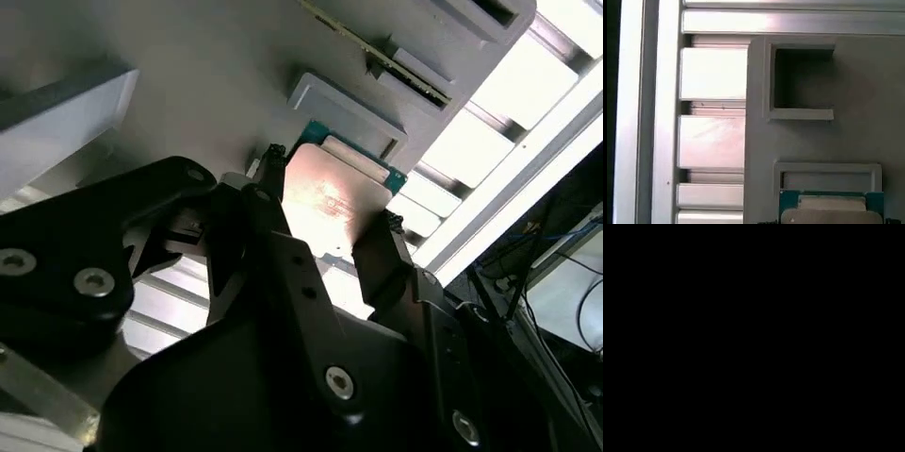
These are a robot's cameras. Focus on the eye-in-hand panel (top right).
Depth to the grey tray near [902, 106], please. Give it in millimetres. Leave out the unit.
200
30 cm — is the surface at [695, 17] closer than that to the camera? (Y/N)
Y.
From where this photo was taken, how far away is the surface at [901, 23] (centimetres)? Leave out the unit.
20.6
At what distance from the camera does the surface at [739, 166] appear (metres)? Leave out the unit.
0.221
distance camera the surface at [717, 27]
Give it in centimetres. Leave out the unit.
22.2
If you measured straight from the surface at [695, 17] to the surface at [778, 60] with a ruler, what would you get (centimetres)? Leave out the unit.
7.0
